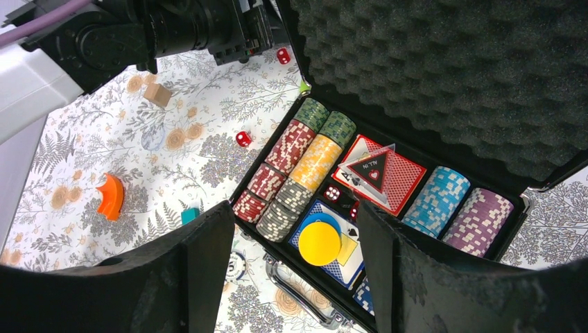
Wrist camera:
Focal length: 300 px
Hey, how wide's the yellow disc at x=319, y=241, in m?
0.048
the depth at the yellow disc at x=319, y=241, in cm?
34.8
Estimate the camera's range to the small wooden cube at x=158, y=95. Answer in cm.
53.3
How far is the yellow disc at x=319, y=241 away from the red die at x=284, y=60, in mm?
293
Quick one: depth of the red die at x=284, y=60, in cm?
48.1
